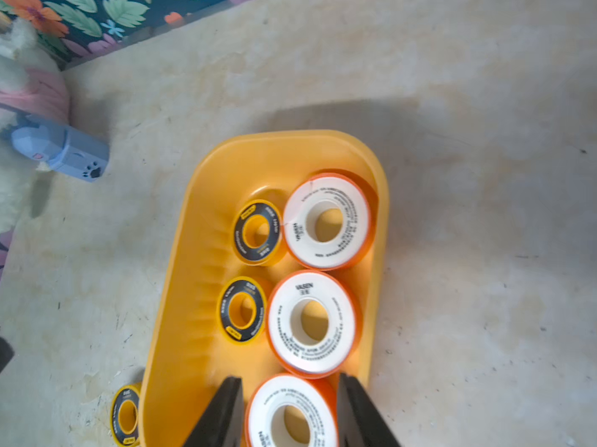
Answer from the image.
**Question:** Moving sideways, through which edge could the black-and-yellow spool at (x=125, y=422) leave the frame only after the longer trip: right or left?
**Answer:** Right

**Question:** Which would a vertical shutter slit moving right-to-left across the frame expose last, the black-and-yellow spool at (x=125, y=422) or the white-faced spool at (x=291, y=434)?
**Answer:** The black-and-yellow spool

